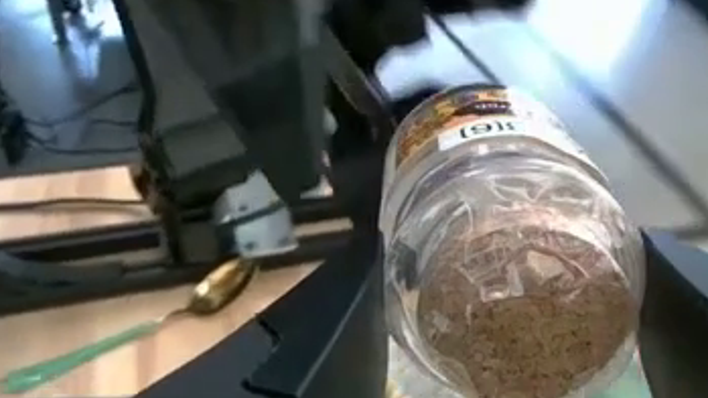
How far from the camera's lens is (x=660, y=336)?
0.089 meters

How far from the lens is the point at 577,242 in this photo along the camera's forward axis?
0.281ft

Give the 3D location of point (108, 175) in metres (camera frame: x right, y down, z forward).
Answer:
(-0.252, -0.026, 0.738)

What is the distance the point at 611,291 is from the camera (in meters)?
0.087

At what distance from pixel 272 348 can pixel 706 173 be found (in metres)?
2.451

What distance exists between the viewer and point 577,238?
8.6 cm

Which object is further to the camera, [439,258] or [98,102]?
[98,102]

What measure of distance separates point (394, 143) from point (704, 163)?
2.451 meters

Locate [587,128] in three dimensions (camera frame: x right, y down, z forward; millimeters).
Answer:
(880, -262, 2386)

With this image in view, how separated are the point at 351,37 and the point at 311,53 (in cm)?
7.2

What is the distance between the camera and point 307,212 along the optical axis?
0.685 m

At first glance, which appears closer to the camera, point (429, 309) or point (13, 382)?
point (429, 309)

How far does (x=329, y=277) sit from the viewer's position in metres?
0.089

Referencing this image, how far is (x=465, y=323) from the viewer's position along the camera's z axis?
0.091 meters

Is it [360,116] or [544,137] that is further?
[360,116]

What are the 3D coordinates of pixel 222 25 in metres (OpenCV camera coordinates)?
(-0.034, -0.046, 0.179)

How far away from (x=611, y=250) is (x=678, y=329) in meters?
0.013

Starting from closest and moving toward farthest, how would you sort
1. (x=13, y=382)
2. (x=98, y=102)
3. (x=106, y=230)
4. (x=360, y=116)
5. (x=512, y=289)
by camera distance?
(x=512, y=289), (x=360, y=116), (x=13, y=382), (x=106, y=230), (x=98, y=102)

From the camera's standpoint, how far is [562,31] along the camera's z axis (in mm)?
3064

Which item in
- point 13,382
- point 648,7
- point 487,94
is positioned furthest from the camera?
point 648,7

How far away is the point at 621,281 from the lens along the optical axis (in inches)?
3.42

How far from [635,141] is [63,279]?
2174 mm

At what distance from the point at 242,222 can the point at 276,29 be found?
0.455 m
